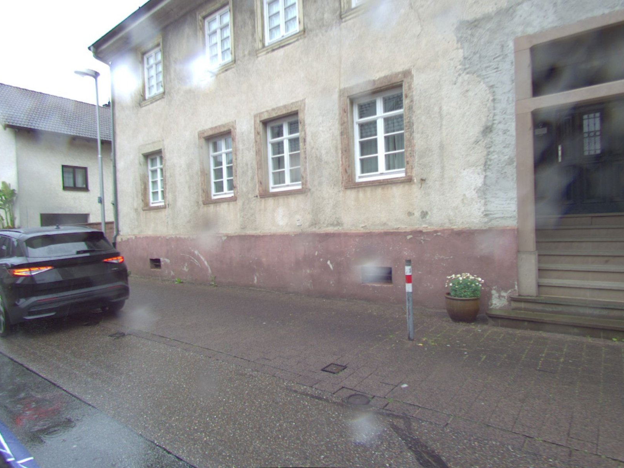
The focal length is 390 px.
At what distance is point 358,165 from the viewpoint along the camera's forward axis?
22.8ft

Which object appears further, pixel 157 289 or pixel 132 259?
pixel 157 289

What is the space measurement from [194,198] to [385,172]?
200 inches

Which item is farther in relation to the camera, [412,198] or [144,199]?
[144,199]

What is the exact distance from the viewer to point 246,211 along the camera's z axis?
841 cm

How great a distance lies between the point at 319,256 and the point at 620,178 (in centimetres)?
487

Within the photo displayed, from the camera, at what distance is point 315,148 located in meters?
7.23

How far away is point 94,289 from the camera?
18.1 feet

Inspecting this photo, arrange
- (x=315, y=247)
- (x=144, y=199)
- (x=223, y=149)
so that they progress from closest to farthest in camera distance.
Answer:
(x=315, y=247) < (x=223, y=149) < (x=144, y=199)

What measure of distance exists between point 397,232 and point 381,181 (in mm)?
854

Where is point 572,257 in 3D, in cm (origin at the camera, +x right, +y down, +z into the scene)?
(366, 33, 557)

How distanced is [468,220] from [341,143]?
2.57 m

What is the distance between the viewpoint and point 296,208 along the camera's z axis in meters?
7.55

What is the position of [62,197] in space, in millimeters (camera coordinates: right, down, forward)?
(-13301, -1914, 20368)

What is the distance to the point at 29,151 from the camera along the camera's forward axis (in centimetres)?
1912

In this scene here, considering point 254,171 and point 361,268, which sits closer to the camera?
point 361,268

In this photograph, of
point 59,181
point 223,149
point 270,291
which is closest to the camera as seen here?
point 270,291

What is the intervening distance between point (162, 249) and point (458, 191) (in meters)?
7.81

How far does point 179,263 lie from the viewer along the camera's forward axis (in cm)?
996

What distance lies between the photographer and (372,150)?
7.21 metres

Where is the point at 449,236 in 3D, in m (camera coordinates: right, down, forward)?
(1.99, 0.04, 5.71)

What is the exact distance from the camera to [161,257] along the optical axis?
10.5 metres

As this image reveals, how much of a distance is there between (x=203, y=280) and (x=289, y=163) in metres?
3.61
